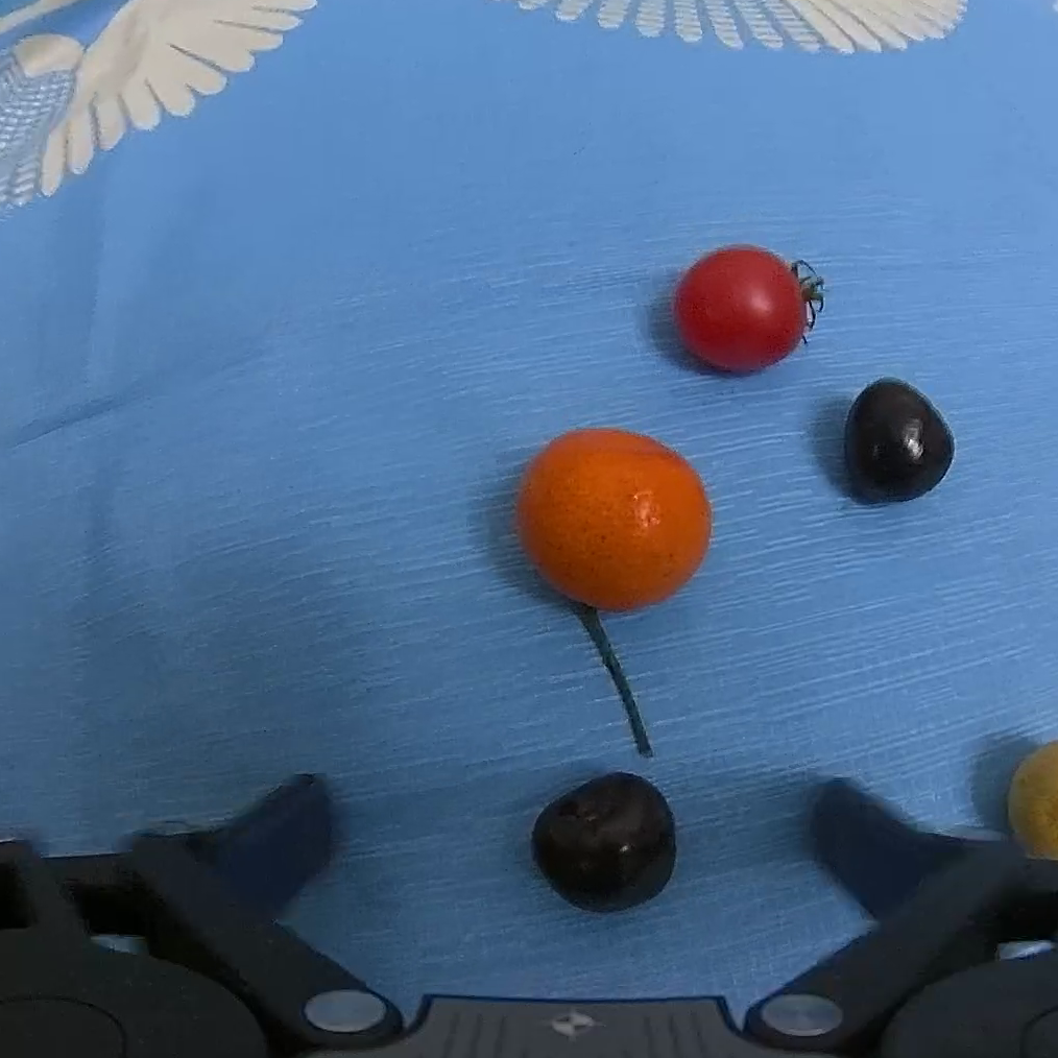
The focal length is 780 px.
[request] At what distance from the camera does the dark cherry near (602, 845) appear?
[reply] Depth: 134 millimeters.
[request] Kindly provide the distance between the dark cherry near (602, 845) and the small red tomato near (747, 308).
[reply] Looks like 121 millimeters.
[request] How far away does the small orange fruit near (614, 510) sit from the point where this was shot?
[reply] 142 millimeters, roughly.
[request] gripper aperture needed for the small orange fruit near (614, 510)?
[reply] About 37 millimeters across.
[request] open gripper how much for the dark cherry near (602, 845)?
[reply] Just about 25 millimeters.
